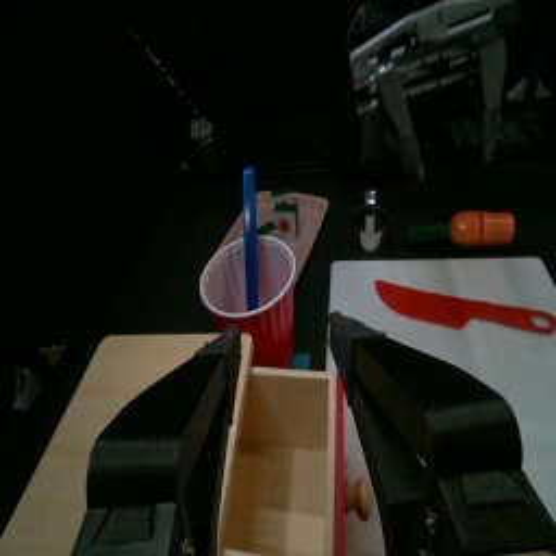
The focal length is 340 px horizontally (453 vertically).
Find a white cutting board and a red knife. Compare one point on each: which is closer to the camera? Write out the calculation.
White cutting board: pixel (520, 365), depth ≈ 32.3 cm
Red knife: pixel (452, 311), depth ≈ 37.3 cm
Compare the depths: 32.3 < 37.3
Answer: white cutting board
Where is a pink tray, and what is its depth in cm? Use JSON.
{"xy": [311, 209], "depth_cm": 54.7}
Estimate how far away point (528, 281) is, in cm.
38.2
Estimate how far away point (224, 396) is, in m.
0.116
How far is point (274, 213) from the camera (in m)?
0.512
